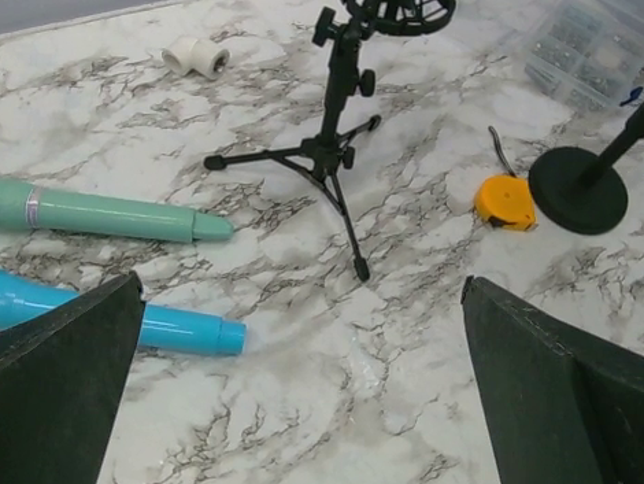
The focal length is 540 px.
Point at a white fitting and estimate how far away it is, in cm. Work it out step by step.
Location: (200, 55)
Edge pixels: (162, 54), (227, 60)
Apparent span = sqrt((227 - 162)^2 + (60 - 54)^2) = 65 px
Real span ≈ 7.1 cm
Distance from the camera = focal length * real span / apparent span = 540 * 7.1 / 65 = 59.0 cm
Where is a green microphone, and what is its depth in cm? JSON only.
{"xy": [6, 203], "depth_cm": 45.2}
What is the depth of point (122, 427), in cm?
41.2
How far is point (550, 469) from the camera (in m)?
0.095
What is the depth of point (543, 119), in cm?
64.5
